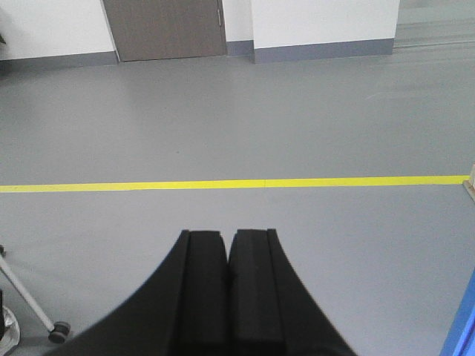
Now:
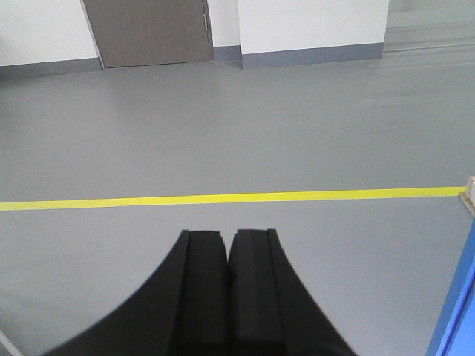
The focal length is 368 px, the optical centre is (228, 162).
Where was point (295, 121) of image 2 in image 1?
[305, 113]
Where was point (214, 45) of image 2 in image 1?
[227, 40]
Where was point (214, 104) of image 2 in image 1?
[226, 97]
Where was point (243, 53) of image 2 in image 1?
[256, 47]
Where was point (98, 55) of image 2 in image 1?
[114, 49]
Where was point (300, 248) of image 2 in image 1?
[308, 230]
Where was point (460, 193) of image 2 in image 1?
[464, 182]
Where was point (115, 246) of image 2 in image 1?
[132, 226]
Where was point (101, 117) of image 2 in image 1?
[117, 108]
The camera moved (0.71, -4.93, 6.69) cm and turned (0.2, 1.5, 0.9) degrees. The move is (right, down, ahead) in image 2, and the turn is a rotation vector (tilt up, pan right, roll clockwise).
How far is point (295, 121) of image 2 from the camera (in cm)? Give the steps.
Match in image 1: (305, 113)
Lens distortion: small
Corrected for the turn = (305, 113) rotated by (-0.2, -1.5, -0.9) degrees = (294, 113)
Disparity in y = 113 − 121 = -8 px, too small to triangulate
Estimated depth ≈ 195.7 cm
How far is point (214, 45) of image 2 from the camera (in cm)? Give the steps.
Match in image 1: (227, 40)
Lens distortion: small
Corrected for the turn = (227, 40) rotated by (-0.2, -1.5, -0.9) degrees = (215, 41)
Disparity in y = 41 − 45 = -4 px, too small to triangulate
Estimated depth ≈ 282.2 cm
